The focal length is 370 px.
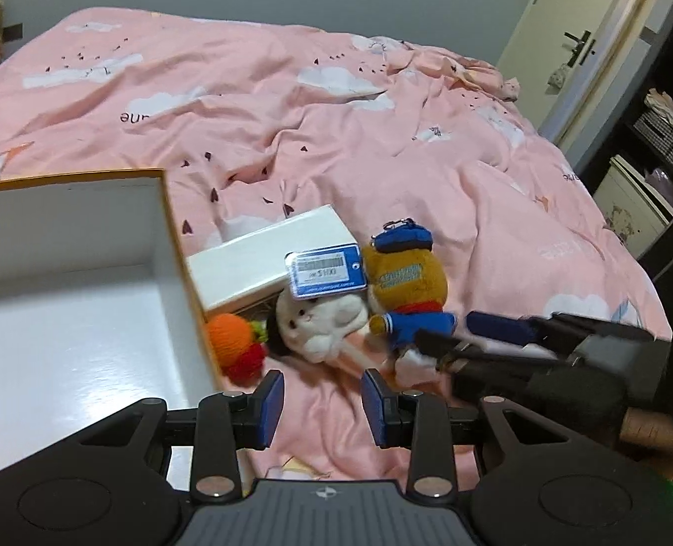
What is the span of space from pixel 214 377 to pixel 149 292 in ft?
0.554

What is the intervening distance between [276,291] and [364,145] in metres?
0.340

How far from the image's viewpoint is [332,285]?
0.289 meters

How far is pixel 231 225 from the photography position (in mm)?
344

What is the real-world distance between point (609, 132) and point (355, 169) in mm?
2023

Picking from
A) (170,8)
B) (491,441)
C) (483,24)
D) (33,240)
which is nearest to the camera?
(491,441)

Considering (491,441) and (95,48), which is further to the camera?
(95,48)

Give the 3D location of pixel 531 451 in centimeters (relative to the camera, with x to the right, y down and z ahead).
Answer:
(4.1, 3.7, 6.3)

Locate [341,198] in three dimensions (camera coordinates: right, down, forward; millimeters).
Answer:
(6, -78, 378)

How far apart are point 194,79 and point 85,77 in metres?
0.212

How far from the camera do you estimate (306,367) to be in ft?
1.037

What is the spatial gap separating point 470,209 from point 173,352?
0.312 metres

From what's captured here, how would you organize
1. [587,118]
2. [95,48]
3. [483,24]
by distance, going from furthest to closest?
1. [483,24]
2. [587,118]
3. [95,48]

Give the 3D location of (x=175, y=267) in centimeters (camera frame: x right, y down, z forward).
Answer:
(-10.6, -0.4, 22.7)

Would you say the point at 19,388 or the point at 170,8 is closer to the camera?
the point at 19,388

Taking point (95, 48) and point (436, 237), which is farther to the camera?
point (95, 48)

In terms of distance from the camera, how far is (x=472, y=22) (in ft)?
5.862

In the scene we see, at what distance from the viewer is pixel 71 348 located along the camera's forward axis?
244mm

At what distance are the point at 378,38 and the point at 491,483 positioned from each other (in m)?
1.318

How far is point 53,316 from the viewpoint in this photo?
25.2cm

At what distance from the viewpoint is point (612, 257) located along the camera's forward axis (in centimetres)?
61.6

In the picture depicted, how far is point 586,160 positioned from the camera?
170.0cm

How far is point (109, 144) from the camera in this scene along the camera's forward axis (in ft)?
1.316
